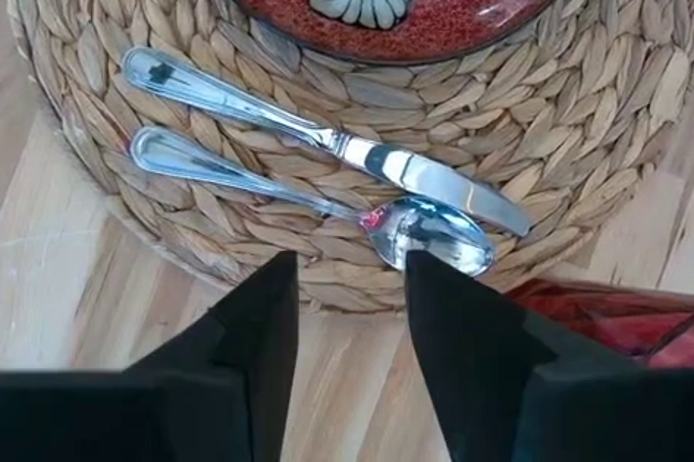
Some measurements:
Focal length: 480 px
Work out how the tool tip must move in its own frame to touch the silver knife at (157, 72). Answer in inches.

Left: 3.3 inches, then up: 1.3 inches, then forward: 5.6 inches

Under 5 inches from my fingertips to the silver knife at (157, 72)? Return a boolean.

False

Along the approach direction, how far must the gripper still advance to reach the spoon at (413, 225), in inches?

4.1 inches

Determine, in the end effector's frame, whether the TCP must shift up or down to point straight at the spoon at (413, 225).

Down

